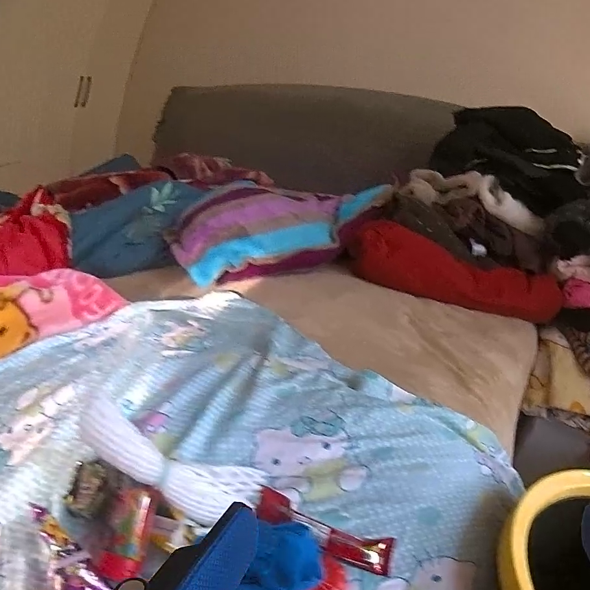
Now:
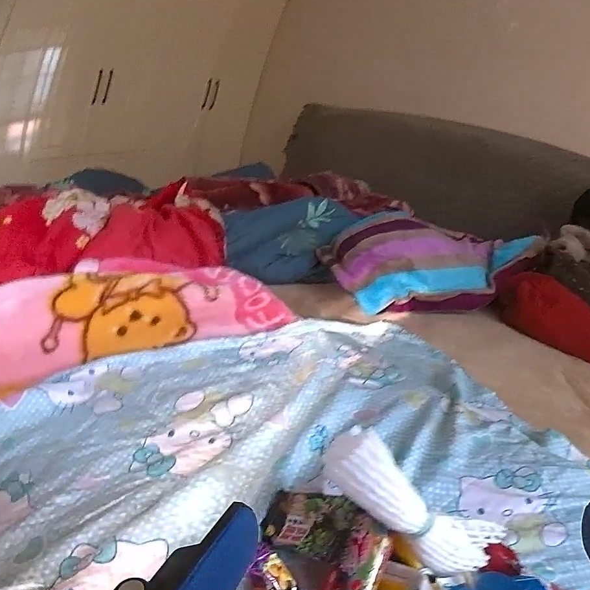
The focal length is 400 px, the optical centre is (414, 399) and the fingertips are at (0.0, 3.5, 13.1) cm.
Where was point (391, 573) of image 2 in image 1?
[159, 526]
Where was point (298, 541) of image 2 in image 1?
[84, 504]
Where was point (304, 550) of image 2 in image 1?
[85, 511]
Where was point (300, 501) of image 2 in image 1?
[87, 469]
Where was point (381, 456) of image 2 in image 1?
[110, 414]
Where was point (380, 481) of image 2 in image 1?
[111, 437]
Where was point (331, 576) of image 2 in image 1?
[107, 533]
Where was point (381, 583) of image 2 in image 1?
[151, 536]
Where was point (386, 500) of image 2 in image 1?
[121, 454]
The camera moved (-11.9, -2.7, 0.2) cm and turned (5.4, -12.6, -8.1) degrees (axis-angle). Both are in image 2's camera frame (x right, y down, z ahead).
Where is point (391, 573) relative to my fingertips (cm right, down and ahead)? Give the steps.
Same point in image 1: (159, 526)
Lens distortion: too large to triangulate
Depth by eye ≈ 24.7 cm
Right of the camera ≈ -1.5 cm
Down from the camera ≈ 11.6 cm
Offset = (right, down, depth) - fingertips = (-1.5, 11.6, 24.7) - (0.0, 3.5, 13.1) = (-1.5, 8.1, 11.6) cm
Between the fingers? no
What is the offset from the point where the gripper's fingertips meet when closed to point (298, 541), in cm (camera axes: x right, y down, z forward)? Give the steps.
Same point in image 1: (84, 504)
Lens distortion: too large to triangulate
Depth by eye ≈ 24.1 cm
Right of the camera ≈ -7.5 cm
Down from the camera ≈ 9.2 cm
Offset = (right, down, depth) - fingertips = (-7.5, 9.2, 24.1) - (0.0, 3.5, 13.1) = (-7.5, 5.7, 11.0) cm
Between the fingers? no
